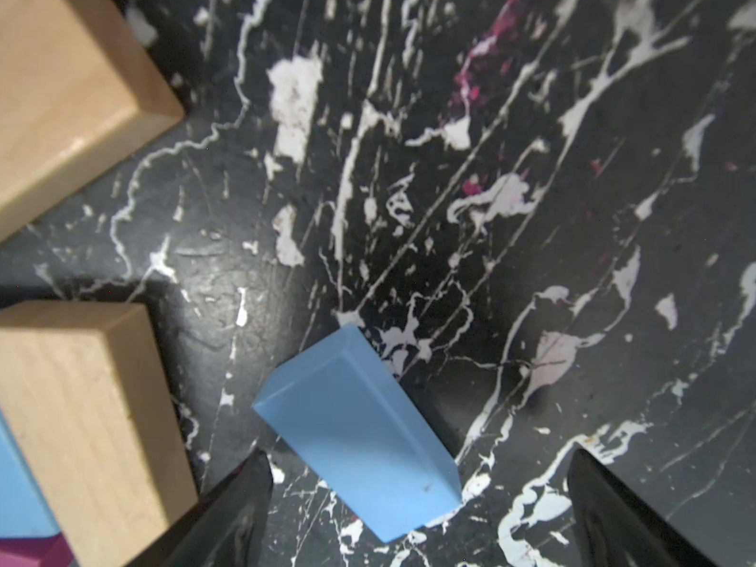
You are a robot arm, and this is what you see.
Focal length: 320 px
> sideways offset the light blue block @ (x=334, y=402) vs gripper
Estimate: 1 in left.
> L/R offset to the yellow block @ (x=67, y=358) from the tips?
About 3 in left.
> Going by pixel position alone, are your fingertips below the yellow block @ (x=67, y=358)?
Yes.
